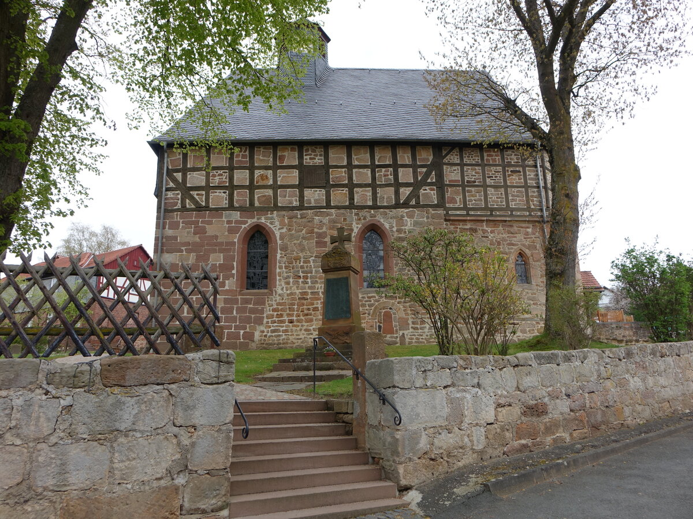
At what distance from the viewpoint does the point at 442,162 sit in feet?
50.9

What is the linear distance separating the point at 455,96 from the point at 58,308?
10800 mm

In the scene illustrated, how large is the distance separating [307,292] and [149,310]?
10355 mm

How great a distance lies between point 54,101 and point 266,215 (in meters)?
6.75

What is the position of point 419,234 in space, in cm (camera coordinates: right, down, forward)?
(159, -53, 1069)

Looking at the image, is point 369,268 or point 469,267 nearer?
point 469,267

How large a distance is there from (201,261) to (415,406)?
11.0 meters

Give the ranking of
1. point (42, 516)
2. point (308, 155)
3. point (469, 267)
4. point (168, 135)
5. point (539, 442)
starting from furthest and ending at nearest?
point (308, 155) > point (168, 135) > point (469, 267) > point (539, 442) > point (42, 516)

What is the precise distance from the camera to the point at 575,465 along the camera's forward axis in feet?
18.1

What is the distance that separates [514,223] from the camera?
15688mm

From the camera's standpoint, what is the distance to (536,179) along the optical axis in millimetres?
15992

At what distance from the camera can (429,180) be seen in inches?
603

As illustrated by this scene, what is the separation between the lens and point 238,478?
4.41 m

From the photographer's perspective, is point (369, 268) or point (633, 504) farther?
point (369, 268)

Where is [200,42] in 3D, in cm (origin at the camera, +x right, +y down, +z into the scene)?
(-267, -396, 896)

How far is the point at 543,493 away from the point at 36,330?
4.87 m

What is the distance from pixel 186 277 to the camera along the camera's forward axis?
452cm

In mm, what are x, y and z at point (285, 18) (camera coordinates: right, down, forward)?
(-1234, -4893, 9953)

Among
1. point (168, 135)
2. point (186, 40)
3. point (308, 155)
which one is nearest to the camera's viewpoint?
point (186, 40)

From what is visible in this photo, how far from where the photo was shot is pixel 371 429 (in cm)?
518

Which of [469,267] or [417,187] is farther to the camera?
[417,187]

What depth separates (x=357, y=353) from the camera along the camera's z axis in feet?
18.1

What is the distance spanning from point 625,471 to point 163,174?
45.1 ft
